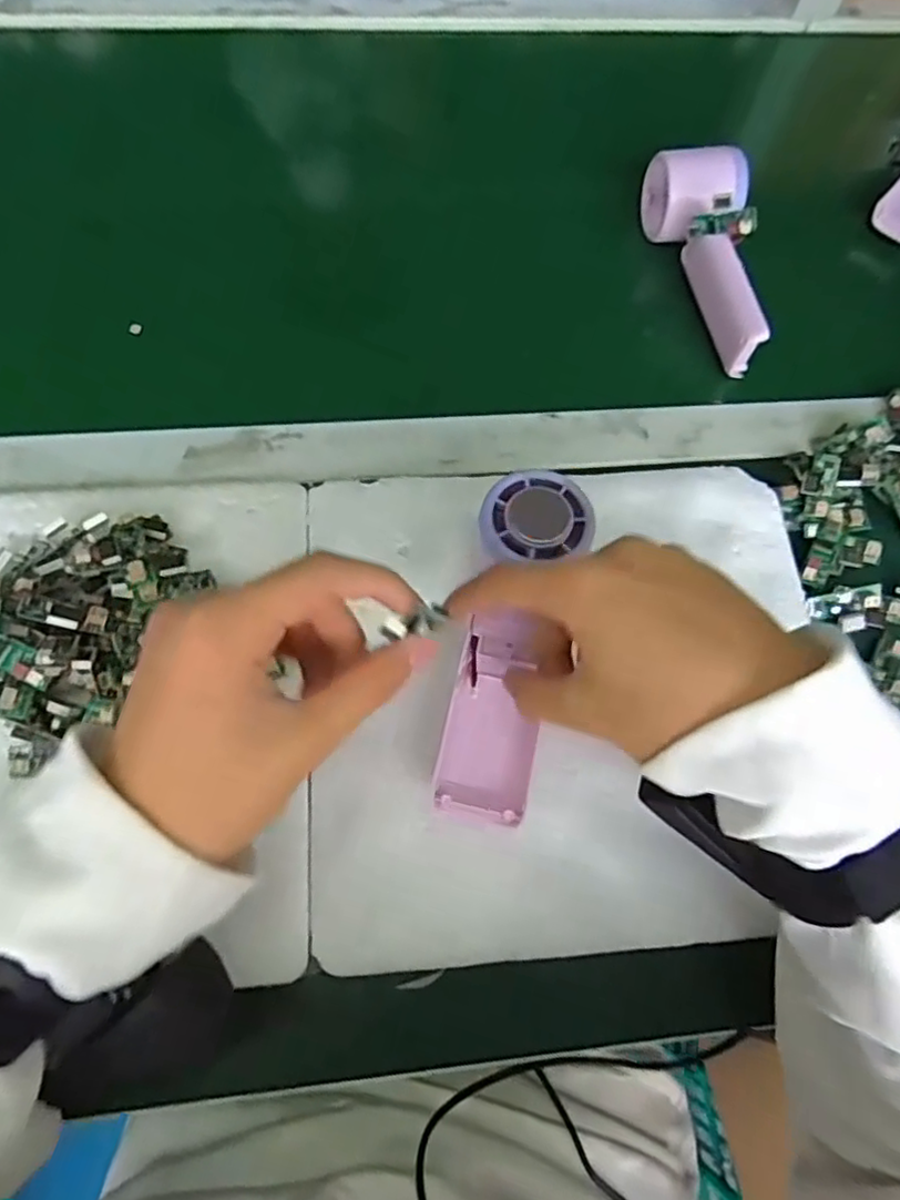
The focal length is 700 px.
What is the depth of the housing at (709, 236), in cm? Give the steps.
Opposite edges: (704, 146), (734, 378)
True size: about 15.4 cm
Size in the image = sqrt((734 - 704)^2 + (378 - 146)^2) = 234 px
Depth = focal length * true size / size in the image = 700 * 15.4 / 234 = 46.1 cm
